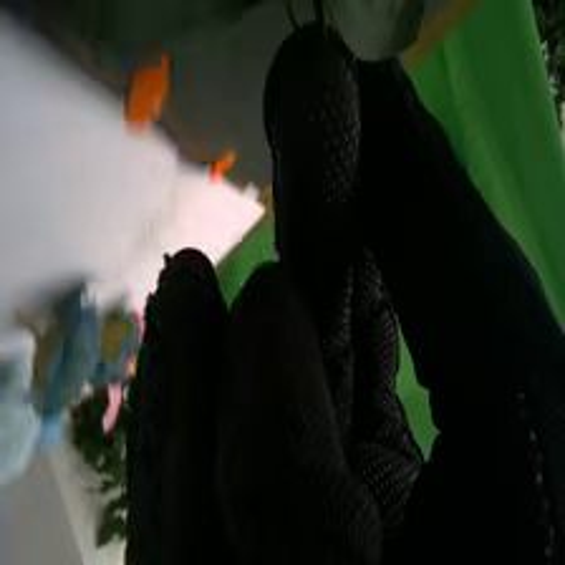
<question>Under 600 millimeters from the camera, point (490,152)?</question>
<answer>No</answer>
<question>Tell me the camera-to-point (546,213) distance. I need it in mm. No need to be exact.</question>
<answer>I'd estimate 1117 millimeters.</answer>
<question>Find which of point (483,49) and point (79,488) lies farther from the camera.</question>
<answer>point (79,488)</answer>
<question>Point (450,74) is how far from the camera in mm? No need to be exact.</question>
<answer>Point (450,74) sits about 1226 millimeters away.</answer>
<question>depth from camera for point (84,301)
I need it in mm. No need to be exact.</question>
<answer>Depth: 155 millimeters.</answer>
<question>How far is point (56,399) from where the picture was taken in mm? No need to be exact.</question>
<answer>145 millimeters, roughly.</answer>
